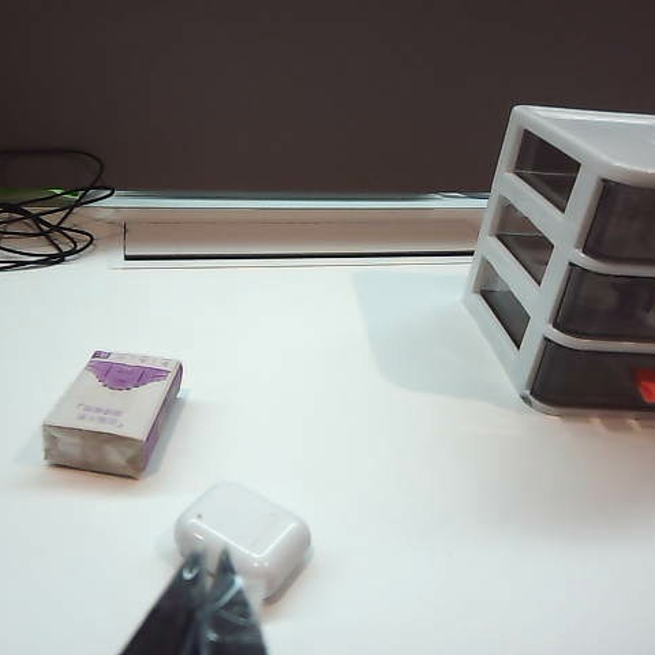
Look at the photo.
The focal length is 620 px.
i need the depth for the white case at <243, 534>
27.1 centimeters
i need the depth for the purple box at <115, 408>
33.0 centimeters
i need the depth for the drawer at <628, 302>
36.4 centimeters
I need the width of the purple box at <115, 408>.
5.8 centimeters
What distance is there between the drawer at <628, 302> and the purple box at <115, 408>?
29.9 centimeters
